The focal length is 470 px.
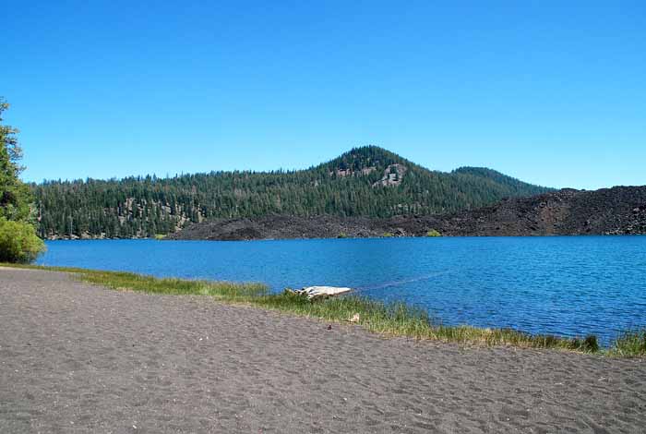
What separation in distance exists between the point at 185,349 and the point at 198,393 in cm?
454

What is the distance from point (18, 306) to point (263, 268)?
39.4m

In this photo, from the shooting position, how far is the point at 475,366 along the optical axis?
48.5 ft

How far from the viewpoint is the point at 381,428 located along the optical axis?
30.7 feet

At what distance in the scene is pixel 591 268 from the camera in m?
51.1

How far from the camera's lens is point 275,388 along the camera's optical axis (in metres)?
11.6

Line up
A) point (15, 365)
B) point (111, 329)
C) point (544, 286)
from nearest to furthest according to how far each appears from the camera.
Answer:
point (15, 365) < point (111, 329) < point (544, 286)

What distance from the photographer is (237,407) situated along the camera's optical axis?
10.1 meters

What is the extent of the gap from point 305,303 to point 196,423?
19832mm

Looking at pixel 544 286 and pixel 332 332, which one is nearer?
pixel 332 332

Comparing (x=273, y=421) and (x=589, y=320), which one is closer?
(x=273, y=421)

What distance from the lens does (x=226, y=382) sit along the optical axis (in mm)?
11781

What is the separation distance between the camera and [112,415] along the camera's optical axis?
358 inches

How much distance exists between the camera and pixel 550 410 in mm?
10664

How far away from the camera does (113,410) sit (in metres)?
9.34

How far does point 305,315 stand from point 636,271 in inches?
1565

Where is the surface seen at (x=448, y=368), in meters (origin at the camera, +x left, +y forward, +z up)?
(-3.86, 14.34, -4.66)

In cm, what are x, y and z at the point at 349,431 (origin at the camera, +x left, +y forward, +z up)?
(-51, 915, -420)

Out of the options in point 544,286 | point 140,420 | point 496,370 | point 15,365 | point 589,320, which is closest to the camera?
point 140,420

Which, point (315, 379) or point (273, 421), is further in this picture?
point (315, 379)

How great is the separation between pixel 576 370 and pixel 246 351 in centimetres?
1029

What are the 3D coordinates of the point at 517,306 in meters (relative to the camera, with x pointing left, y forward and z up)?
(-12.39, 29.83, -5.68)

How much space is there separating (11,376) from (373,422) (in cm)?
843
